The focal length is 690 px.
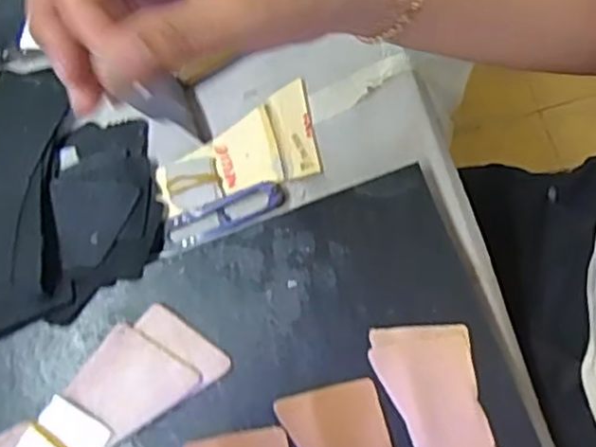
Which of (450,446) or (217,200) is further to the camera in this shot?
(217,200)

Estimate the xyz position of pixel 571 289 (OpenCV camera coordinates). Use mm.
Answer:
(177, 43, 434)

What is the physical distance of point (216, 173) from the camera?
44.2cm

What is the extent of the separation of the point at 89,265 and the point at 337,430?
170 mm

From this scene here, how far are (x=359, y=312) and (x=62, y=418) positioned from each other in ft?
0.552

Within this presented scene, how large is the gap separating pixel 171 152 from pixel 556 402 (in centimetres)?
28.7

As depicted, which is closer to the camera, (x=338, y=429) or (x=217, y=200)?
(x=338, y=429)

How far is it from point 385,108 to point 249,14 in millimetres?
211

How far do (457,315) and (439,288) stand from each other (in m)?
0.019

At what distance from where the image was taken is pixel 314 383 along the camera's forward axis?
395 millimetres

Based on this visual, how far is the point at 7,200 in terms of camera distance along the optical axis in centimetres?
42.7

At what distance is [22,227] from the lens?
1.368 feet

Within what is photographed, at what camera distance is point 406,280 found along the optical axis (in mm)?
406

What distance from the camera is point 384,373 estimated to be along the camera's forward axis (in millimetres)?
389

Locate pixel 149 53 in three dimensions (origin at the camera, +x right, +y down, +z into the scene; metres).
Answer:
(-0.049, -0.057, 0.237)

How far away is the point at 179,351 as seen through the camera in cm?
39.9

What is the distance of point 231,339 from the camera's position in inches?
15.82

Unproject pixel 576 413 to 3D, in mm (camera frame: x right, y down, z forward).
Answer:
(171, 117, 415)

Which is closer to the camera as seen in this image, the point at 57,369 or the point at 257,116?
the point at 57,369

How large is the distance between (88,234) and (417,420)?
8.57 inches

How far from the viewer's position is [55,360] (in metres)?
0.406
